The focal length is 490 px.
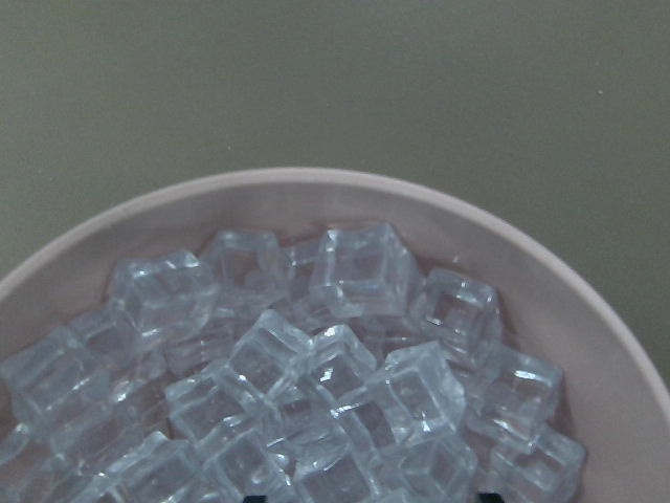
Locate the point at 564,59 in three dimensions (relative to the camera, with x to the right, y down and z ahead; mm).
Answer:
(104, -89, 221)

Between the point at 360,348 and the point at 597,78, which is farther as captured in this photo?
the point at 597,78

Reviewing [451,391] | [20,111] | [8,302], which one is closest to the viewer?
[8,302]

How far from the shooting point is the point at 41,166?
20.6cm

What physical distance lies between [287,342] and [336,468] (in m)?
0.044

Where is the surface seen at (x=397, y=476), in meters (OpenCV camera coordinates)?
(0.020, 0.071, 0.157)

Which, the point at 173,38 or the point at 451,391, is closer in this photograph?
the point at 451,391

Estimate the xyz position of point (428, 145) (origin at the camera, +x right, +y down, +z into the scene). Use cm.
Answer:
(4.1, -4.8, 21.6)

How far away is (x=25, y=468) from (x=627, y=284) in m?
0.239

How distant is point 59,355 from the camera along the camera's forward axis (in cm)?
13.7

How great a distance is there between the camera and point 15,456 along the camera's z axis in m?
0.134

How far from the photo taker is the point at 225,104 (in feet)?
0.693

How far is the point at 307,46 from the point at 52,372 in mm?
161

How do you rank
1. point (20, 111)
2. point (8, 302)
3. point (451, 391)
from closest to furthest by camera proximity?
1. point (8, 302)
2. point (451, 391)
3. point (20, 111)

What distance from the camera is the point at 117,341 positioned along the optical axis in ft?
0.468

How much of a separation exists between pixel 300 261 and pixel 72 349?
70 mm

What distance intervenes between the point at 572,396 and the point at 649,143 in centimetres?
12.6

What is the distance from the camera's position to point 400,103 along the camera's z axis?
216 mm

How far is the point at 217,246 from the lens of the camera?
0.144 metres

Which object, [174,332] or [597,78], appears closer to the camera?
[174,332]

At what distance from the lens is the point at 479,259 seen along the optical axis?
0.610ft

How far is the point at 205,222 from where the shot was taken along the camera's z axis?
153 mm
